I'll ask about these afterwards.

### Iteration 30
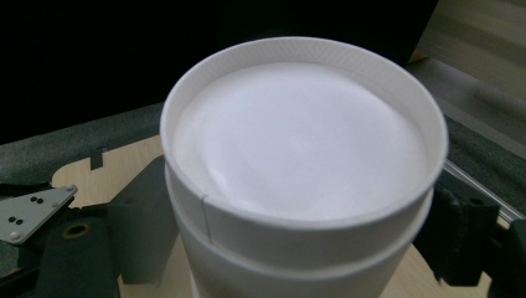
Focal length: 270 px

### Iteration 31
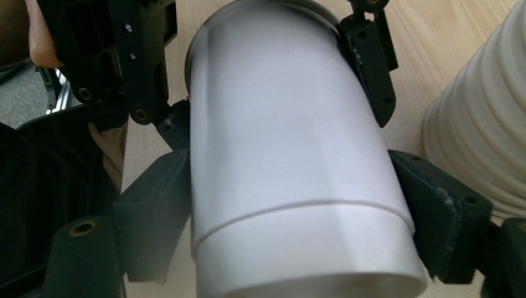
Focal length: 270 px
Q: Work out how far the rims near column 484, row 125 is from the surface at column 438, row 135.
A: 0.1 ft
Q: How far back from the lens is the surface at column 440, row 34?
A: 0.7 ft
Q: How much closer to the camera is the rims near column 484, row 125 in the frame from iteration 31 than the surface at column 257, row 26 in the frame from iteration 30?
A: 3.0 ft
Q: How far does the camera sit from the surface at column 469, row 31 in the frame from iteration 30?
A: 4.3 ft
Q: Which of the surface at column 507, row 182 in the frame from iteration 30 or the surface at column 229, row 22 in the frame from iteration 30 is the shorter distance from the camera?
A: The surface at column 229, row 22 in the frame from iteration 30
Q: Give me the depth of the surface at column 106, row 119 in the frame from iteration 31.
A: 1.1 ft
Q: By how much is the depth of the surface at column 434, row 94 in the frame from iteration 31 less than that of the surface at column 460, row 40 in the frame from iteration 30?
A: 3.8 ft
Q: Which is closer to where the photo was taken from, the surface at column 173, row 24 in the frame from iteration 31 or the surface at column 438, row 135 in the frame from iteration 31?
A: The surface at column 173, row 24 in the frame from iteration 31
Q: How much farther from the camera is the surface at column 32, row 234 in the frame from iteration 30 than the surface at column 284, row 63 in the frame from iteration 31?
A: 0.5 ft
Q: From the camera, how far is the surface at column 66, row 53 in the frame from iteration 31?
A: 0.3 ft
